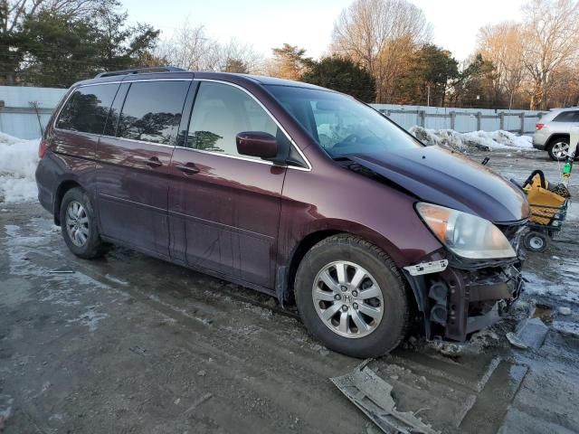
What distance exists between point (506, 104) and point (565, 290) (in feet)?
159

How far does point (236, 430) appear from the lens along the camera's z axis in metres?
2.32

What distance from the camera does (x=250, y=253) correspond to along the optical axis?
11.0 feet

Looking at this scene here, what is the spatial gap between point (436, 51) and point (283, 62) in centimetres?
1487

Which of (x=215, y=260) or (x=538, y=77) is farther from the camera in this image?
(x=538, y=77)

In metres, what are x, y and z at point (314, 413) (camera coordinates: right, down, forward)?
(0.14, 1.08, 2.45)

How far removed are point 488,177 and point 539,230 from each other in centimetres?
242

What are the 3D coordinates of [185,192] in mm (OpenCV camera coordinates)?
(-846, -203, 3637)

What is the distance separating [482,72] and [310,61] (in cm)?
2253

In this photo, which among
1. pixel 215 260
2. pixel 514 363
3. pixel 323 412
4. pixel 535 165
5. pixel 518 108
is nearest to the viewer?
pixel 323 412

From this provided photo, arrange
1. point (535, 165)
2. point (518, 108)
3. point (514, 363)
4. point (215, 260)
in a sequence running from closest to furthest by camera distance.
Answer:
point (514, 363)
point (215, 260)
point (535, 165)
point (518, 108)

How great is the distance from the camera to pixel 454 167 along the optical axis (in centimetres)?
334

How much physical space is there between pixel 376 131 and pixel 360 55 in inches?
1620

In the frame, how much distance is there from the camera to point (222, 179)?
3395 millimetres

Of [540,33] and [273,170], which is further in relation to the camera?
[540,33]

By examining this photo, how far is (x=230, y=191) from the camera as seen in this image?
336cm

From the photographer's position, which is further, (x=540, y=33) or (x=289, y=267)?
(x=540, y=33)

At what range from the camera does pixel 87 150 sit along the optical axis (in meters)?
4.53

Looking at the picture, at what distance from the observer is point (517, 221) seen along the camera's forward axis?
2.88 meters

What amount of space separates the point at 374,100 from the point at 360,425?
3578 cm

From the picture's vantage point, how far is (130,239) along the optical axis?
4.25 metres

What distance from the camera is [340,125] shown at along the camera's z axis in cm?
360

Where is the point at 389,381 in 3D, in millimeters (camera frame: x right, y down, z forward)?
(614, 1009, 2736)
